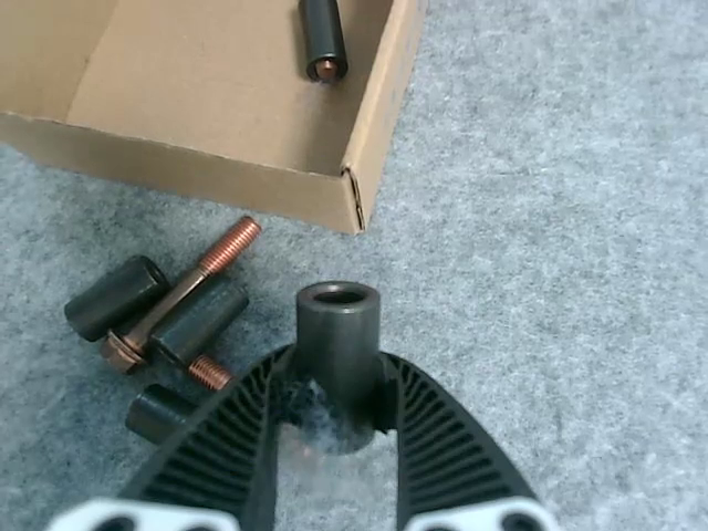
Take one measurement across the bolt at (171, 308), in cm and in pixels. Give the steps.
True size ≈ 7.2 cm
Opposite edges: (109, 362), (259, 233)
Apparent size = √((259 − 109)² + (362 − 233)²) = 198 px
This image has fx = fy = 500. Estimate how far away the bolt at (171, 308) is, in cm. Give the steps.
Distance from the camera = focal length × true size / apparent size = 500 × 7.2 / 198 = 18.2 cm
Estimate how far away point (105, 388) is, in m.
0.189
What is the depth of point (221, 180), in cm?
18.0
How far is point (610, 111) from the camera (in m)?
0.212
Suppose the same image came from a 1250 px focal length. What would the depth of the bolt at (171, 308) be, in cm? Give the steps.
Distance from the camera = focal length × true size / apparent size = 1250 × 7.2 / 198 = 45.5 cm
